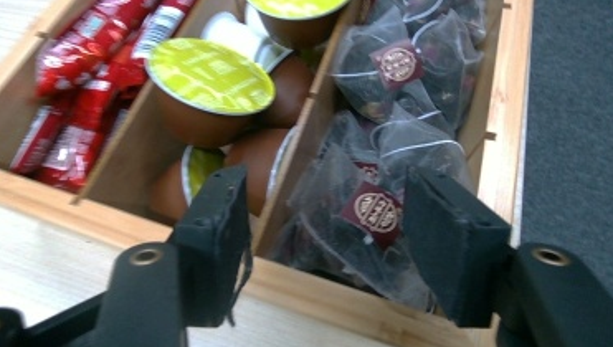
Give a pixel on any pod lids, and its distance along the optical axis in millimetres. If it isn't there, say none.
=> (212,73), 148 mm
